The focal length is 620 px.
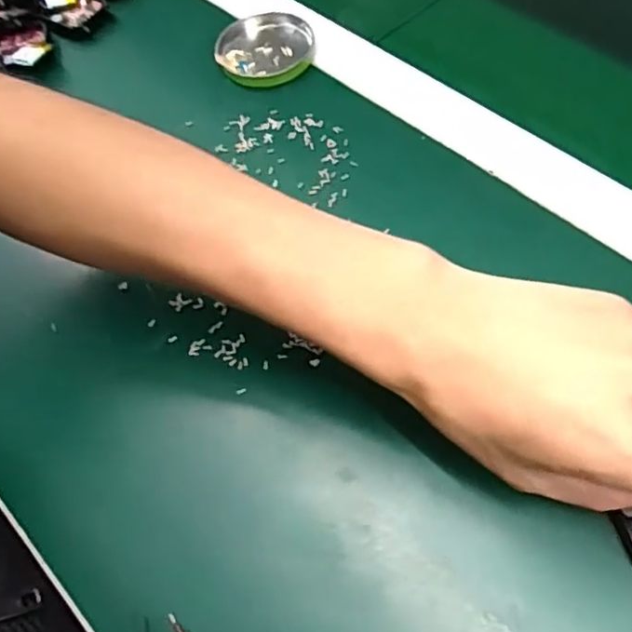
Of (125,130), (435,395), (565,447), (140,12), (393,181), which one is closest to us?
(565,447)

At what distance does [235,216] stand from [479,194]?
166 mm

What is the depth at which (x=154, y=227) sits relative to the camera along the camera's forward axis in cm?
24.9

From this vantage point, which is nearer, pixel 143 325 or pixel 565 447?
pixel 565 447

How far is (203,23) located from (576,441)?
15.16 inches

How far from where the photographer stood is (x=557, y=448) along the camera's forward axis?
0.20m

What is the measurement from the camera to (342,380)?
30.7 centimetres

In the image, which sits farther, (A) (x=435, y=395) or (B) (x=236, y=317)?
(B) (x=236, y=317)

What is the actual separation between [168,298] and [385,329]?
0.518 ft

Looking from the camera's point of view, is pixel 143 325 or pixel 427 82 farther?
pixel 427 82

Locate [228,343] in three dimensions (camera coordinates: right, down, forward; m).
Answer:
(-0.043, 0.014, 0.326)

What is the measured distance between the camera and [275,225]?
24.6cm

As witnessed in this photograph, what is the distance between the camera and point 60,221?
26.8 cm

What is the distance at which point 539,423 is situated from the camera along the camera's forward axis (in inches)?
7.94

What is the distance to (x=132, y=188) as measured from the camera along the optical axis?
24.9cm

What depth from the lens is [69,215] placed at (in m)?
0.26

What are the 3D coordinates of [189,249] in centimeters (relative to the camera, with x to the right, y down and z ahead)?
(-4.7, -2.6, 24.6)

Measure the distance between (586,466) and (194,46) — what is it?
0.37 meters

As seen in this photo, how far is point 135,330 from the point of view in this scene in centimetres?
34.5

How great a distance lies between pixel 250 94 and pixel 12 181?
19.4 cm

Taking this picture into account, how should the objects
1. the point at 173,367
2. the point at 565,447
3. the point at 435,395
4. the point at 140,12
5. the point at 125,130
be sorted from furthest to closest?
the point at 140,12 > the point at 173,367 > the point at 125,130 > the point at 435,395 > the point at 565,447

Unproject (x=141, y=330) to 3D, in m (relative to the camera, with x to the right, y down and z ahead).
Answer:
(-0.091, 0.007, 0.345)

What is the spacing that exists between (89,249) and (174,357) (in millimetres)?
77
